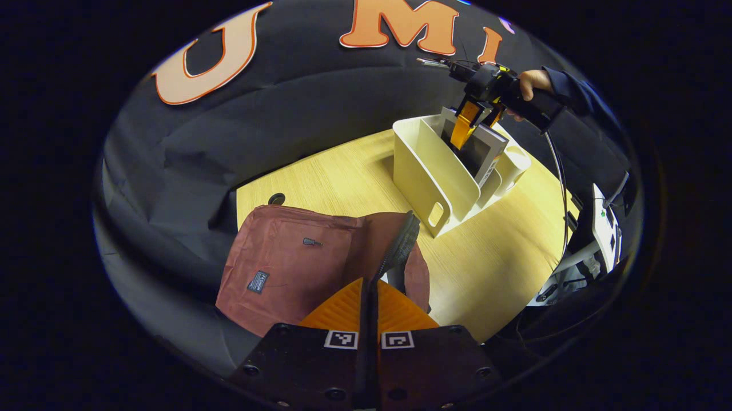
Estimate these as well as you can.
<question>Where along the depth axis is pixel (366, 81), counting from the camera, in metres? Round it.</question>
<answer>About 0.37 m.</answer>
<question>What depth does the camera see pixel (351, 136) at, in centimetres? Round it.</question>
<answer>About 58 cm.</answer>
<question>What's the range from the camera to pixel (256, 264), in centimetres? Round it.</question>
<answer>About 30 cm.</answer>
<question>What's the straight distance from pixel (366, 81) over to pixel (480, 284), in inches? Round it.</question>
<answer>About 25 in.</answer>
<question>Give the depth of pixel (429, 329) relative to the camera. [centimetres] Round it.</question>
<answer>About 7 cm.</answer>
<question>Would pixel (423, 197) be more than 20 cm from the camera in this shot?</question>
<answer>Yes.</answer>
